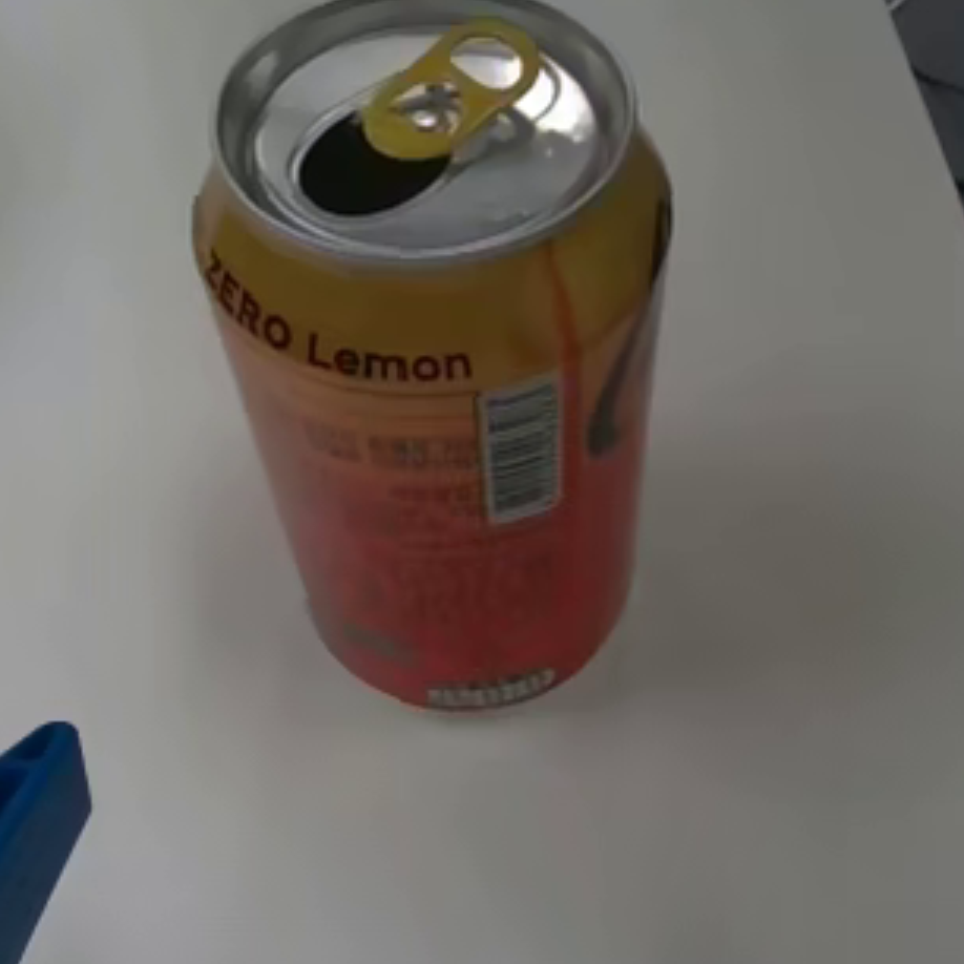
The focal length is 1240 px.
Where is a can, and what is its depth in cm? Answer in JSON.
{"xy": [433, 288], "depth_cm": 14.5}
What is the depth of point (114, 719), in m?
0.242
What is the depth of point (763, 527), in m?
0.267
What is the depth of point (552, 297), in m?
0.151
